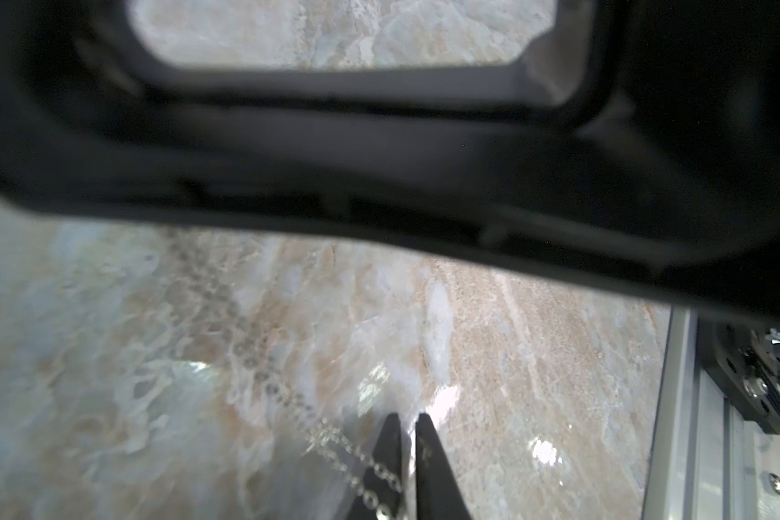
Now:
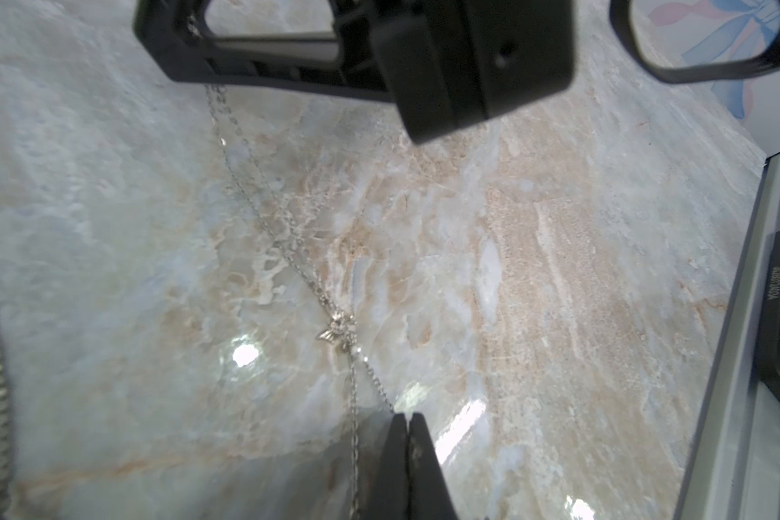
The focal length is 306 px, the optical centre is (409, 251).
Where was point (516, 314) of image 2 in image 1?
[472, 366]
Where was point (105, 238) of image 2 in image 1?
out of view
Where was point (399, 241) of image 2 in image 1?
[327, 309]
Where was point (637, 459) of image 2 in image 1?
[601, 494]
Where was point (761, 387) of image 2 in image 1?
[703, 375]
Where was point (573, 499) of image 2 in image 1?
out of view
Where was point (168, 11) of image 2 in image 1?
moved
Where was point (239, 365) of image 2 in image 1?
out of view
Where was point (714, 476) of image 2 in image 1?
[669, 486]
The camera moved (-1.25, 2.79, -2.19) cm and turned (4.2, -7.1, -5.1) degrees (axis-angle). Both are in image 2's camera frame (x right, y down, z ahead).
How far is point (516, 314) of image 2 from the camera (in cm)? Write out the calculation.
Same point in image 1: (472, 366)
Lens distortion: small
With the camera's turn undone = (472, 366) rotated by (-4.2, 7.1, 5.1) degrees = (503, 404)
Disparity in y = 404 - 314 = 90 px
Pixels from centre = 404 - 251 = 153 px
Depth = (focal length * move down - pixels from centre * move ahead) / disparity = (306 * 2.79 - 153 * (-2.19)) / 90 = (853.74 - (-335.07)) / 90 = 1188.81 / 90 = 13.2 cm
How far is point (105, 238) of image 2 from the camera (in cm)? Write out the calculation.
Same point in image 1: out of view, so can't triangulate
Depth by eye ~ 8.8 cm
